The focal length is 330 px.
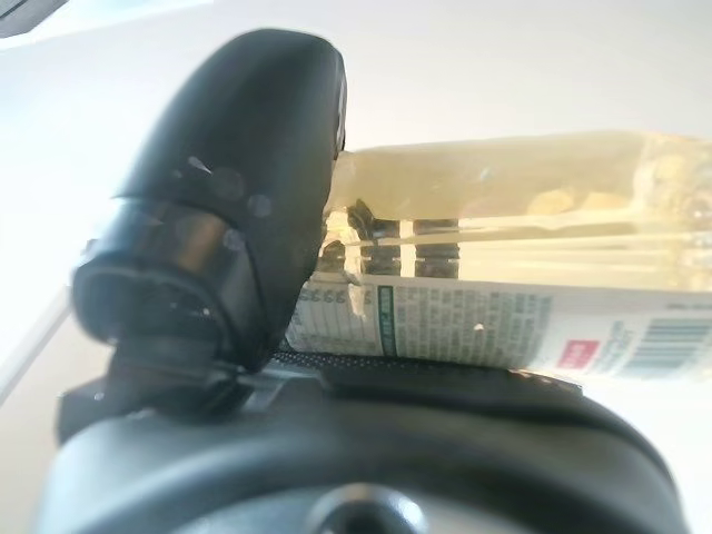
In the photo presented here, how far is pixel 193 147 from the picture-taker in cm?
4.8

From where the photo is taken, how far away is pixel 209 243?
4.5cm

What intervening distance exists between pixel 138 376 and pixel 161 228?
0.022m

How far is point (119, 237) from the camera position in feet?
0.145

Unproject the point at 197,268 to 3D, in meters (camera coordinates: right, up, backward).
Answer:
(-0.017, 0.000, -0.044)

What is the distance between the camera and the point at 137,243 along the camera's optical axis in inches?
1.72

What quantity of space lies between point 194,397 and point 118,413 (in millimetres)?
11

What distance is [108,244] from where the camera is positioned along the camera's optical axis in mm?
44

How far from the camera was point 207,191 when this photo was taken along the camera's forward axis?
0.153ft

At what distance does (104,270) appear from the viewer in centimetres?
4.4

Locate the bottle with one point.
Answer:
(522,255)

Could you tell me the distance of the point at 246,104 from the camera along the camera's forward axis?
5.2 cm

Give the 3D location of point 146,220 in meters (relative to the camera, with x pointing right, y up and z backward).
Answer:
(-0.024, 0.006, -0.045)
